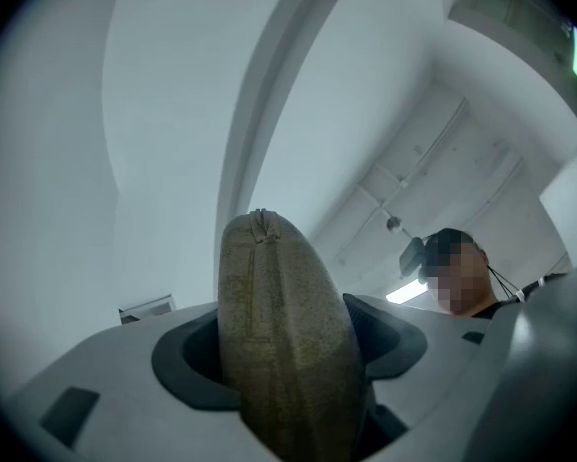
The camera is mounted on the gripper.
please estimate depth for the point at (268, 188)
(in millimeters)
994 millimeters.

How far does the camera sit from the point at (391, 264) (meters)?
2.088 meters.

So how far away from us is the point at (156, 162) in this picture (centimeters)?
56.0 centimeters.

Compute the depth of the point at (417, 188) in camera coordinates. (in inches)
61.3 inches.

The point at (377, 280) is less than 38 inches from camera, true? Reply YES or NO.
NO.

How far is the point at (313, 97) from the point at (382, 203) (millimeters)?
1732 millimeters.

